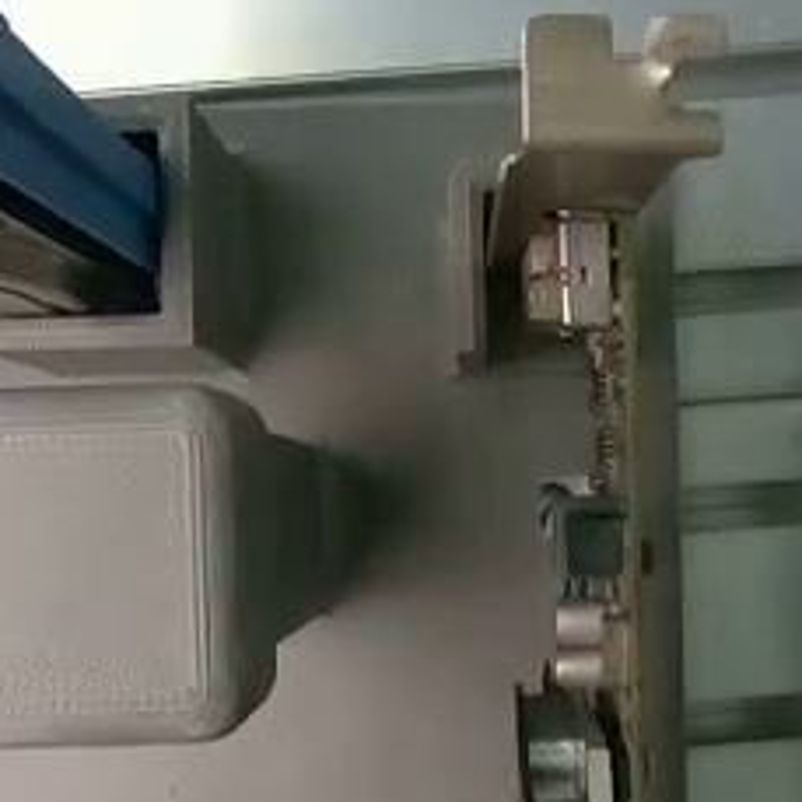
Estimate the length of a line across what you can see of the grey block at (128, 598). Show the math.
Real size ≈ 2.9 cm
Edge pixels: (124, 383), (132, 743)
Size in the image = √((132 - 124)² + (743 - 383)²) = 360 px
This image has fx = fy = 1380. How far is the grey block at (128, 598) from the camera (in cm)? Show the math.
Depth = focal length × real size / size in the image = 1380 × 2.9 / 360 = 11.1 cm
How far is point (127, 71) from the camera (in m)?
0.253
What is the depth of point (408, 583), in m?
0.250
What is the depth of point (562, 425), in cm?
25.0
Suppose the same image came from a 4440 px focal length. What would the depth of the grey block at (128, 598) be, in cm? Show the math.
Depth = focal length × real size / size in the image = 4440 × 2.9 / 360 = 35.8 cm
